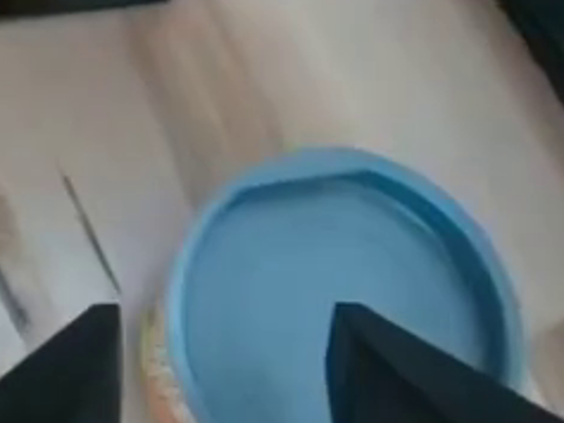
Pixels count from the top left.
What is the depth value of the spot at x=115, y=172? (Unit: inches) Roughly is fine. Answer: 6 inches or so.
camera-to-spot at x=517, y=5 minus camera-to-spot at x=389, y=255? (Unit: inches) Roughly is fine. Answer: 3 inches farther.
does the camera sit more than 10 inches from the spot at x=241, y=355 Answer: no
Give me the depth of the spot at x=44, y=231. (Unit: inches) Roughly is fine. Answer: Looks like 6 inches.
